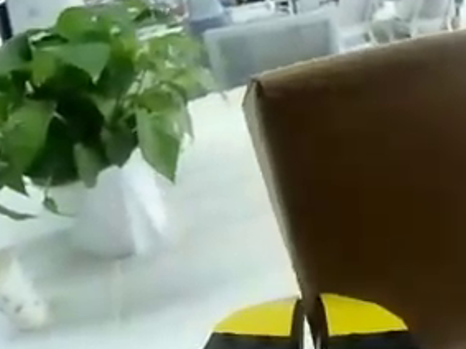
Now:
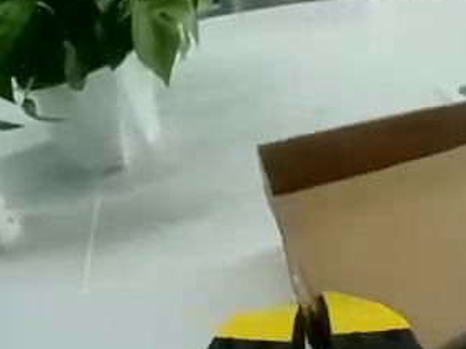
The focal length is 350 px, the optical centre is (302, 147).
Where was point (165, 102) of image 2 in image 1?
[165, 188]
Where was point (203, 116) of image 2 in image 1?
[202, 199]
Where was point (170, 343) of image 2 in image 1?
out of view
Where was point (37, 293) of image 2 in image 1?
out of view
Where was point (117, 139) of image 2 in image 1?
[128, 227]
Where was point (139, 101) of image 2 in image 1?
[144, 192]
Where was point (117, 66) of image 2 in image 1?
[124, 164]
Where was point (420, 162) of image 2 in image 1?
hidden
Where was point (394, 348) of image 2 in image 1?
on the gripper
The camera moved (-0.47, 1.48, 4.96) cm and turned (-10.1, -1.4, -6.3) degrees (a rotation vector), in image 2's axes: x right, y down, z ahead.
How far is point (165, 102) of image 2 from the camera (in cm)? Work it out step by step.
Match in image 1: (165, 188)
Lens distortion: too large to triangulate
Depth ≈ 49.0 cm
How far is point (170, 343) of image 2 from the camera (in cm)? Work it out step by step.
Match in image 1: out of view, so can't triangulate
Depth ≈ 20.9 cm
